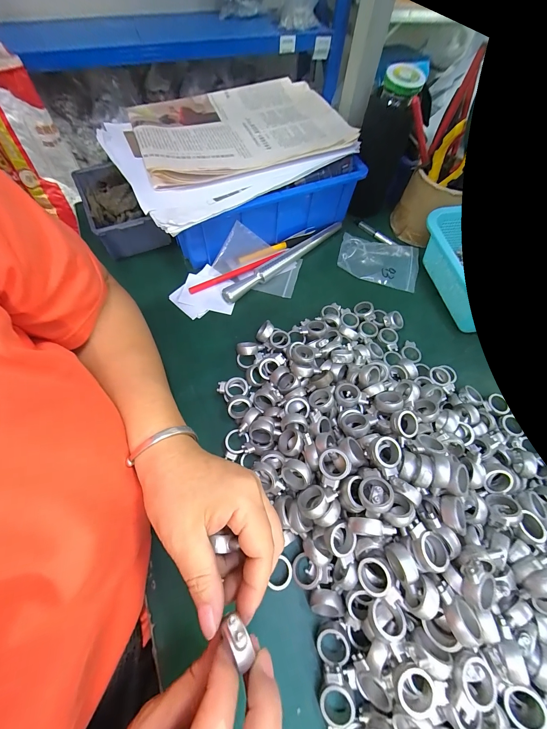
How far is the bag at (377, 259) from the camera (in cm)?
41.7
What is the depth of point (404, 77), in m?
0.318
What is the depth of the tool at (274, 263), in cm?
40.7
